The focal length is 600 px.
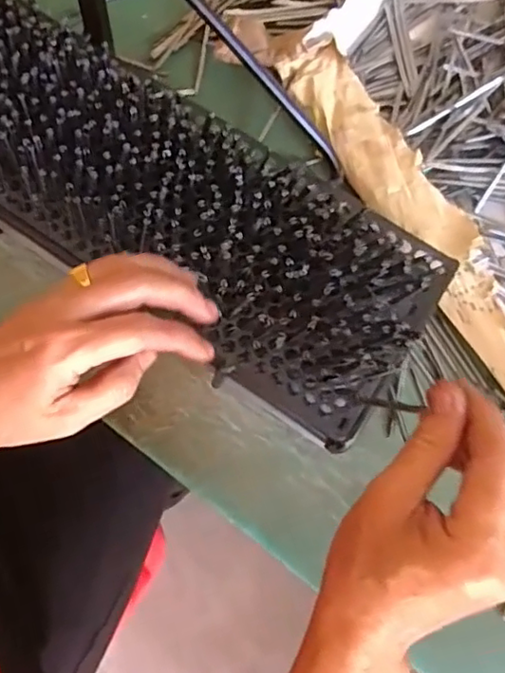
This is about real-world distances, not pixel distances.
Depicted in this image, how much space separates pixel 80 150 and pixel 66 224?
0.053 metres

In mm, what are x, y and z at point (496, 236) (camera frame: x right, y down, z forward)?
(187, -83, 501)

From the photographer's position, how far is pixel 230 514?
44.9 centimetres

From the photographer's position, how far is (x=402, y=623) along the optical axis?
10.87 inches

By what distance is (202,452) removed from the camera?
45.4 centimetres

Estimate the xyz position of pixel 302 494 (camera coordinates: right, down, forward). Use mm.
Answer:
(31, 112, 453)

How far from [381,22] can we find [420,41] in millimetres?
40

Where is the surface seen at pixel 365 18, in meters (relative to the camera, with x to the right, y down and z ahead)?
(0.094, -0.282, 0.528)

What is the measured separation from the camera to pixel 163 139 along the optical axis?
36.8 cm

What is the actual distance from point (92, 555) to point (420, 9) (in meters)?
0.551

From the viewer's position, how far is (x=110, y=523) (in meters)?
0.471

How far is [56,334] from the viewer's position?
0.271m

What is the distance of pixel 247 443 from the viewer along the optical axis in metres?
0.459

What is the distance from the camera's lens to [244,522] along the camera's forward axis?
1.473ft

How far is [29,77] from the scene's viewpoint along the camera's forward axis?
36.6cm

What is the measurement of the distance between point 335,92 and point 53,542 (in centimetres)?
42.2

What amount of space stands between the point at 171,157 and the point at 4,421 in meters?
0.188
